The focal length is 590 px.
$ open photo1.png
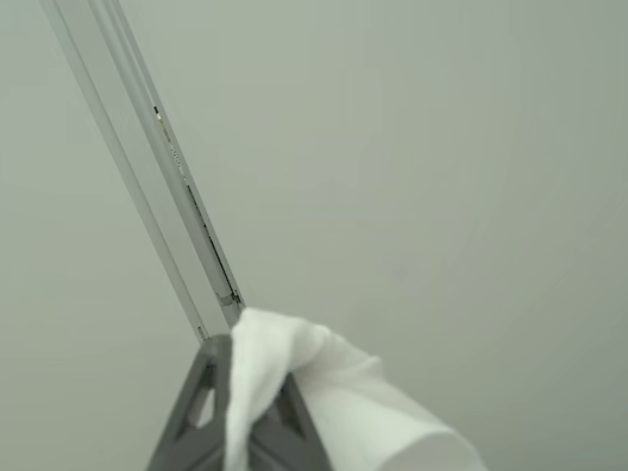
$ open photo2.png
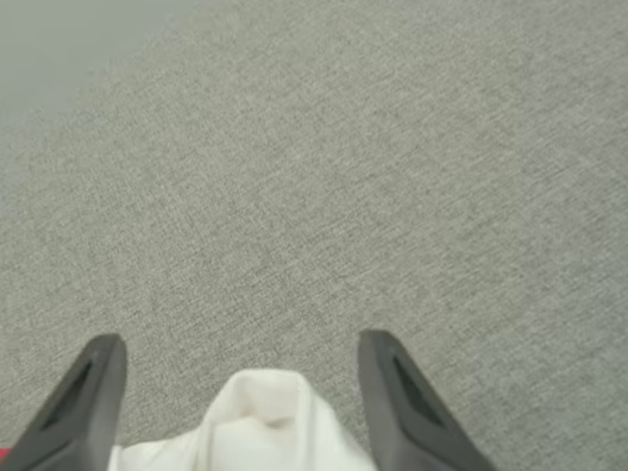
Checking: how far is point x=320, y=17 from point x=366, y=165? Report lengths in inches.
4.4 in
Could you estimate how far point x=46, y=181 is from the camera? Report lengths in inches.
10.6 in
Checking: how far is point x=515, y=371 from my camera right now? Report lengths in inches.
6.2 in
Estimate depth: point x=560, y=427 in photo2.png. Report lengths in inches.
5.8 in
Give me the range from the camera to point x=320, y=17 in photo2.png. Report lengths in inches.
11.7 in
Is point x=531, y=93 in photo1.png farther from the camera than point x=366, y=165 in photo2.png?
yep
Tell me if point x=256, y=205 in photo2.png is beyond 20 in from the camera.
nope
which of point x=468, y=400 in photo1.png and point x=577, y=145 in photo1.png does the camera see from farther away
point x=468, y=400 in photo1.png
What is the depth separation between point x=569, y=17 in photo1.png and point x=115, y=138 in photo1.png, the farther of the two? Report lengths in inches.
14.2 in
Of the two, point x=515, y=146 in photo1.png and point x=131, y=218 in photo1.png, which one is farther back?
point x=131, y=218 in photo1.png
